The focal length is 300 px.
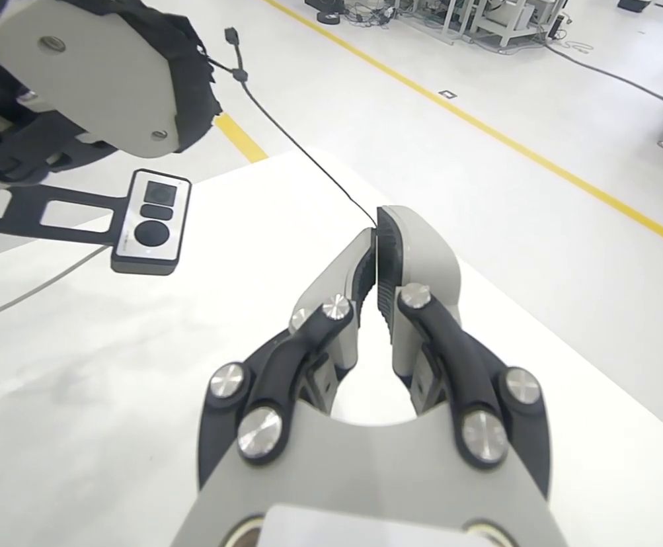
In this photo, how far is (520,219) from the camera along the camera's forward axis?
1387 millimetres

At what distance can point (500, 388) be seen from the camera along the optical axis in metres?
0.07

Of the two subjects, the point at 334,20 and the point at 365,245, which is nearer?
the point at 365,245

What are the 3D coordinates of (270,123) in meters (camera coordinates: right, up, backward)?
(-0.370, 0.927, -1.742)

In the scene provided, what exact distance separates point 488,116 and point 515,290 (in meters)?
1.51

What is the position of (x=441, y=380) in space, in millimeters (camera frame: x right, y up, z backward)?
(27, -26, -74)

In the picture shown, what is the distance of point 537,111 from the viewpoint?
200.8cm

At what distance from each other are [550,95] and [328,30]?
7.366 ft

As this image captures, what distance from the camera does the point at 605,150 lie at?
1.75 meters

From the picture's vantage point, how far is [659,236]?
4.395 ft

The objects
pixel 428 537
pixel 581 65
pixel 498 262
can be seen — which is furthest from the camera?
pixel 581 65

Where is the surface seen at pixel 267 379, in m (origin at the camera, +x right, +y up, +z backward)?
(-0.013, -0.022, -0.072)

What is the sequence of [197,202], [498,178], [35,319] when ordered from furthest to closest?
[498,178] > [197,202] > [35,319]

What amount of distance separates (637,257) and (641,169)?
942mm

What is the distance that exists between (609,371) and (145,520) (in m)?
1.39

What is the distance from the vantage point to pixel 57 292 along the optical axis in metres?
0.39

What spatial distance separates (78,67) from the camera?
3.86 inches

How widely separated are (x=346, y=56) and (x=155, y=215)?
2.85 m

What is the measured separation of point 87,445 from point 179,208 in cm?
23.1

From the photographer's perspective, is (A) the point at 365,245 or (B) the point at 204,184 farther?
(B) the point at 204,184

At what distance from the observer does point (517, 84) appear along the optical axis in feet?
7.36

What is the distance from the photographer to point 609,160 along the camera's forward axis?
1.69m
